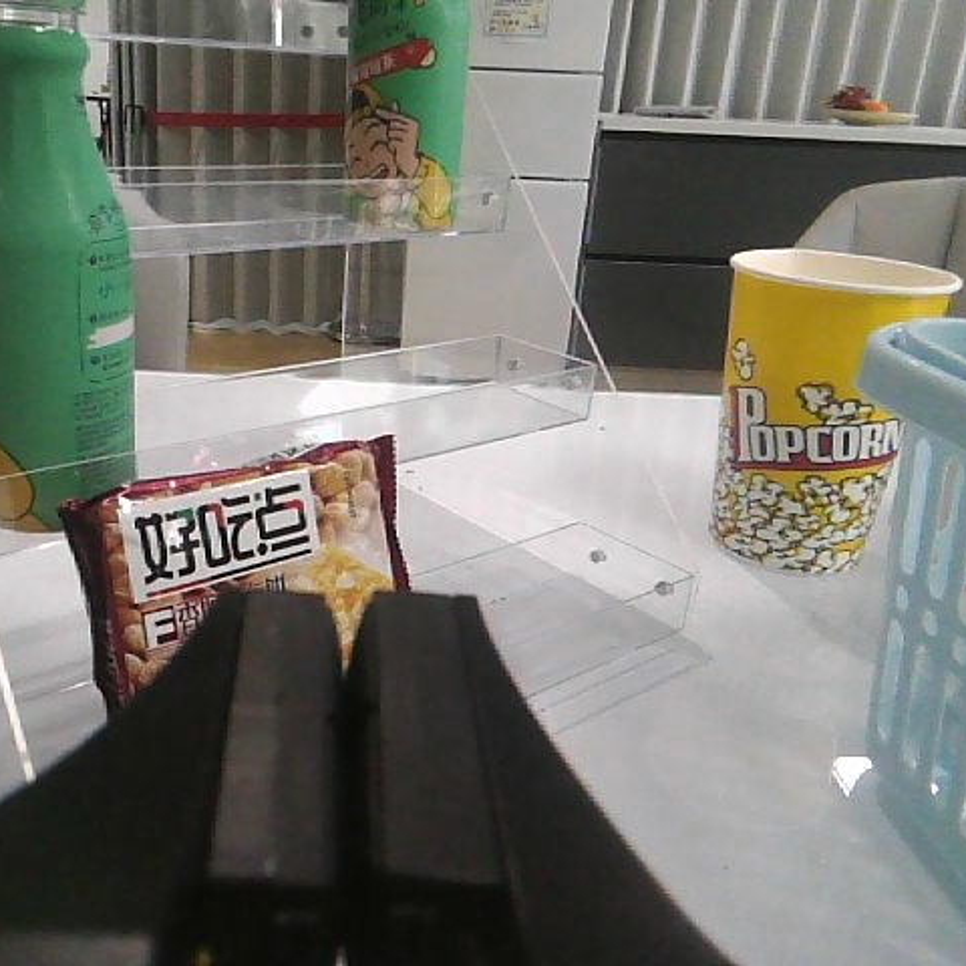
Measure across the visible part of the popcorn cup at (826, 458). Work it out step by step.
Real span: about 19.1 cm
Opposite edges: (814, 572), (848, 254)
Apparent span = sqrt((848 - 814)^2 + (572 - 254)^2) = 320 px
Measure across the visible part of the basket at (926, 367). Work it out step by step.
Real span: about 20.2 cm
Opposite edges: (925, 320), (925, 860)
Apparent span = 860 - 320 = 540 px
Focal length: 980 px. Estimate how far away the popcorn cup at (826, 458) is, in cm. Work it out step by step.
Depth = focal length * real span / apparent span = 980 * 19.1 / 320 = 58.5 cm
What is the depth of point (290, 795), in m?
0.077
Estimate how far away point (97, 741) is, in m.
0.079
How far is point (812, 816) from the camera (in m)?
0.393
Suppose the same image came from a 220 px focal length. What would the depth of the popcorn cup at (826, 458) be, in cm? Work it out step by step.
Depth = focal length * real span / apparent span = 220 * 19.1 / 320 = 13.1 cm
